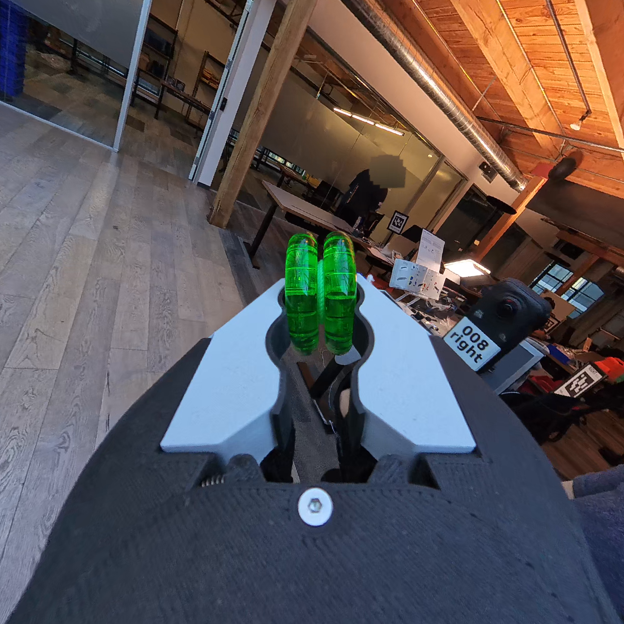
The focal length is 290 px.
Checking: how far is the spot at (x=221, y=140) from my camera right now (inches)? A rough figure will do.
Depth: 158 inches.
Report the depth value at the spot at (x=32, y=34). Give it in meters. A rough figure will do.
The depth is 3.69 meters.
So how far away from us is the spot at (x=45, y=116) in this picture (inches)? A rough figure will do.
It's 136 inches away.
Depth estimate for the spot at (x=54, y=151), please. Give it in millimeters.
Close to 2894 millimeters.
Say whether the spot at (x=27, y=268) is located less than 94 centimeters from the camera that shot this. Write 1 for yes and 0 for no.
0
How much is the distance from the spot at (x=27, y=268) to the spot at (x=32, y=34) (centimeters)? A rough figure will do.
That's roughly 429 centimeters.
